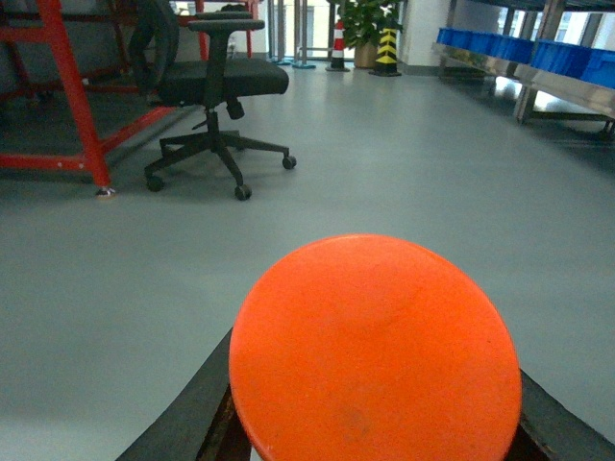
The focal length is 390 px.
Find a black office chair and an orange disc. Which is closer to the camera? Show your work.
Black office chair: pixel (215, 90), depth ~ 131.0 cm
Orange disc: pixel (376, 350), depth ~ 6.2 cm
Compare the depths: 6.2 < 131.0
Closer to the camera: orange disc
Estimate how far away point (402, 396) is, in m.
0.06
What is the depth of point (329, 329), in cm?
6.4
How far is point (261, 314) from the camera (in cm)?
6.5
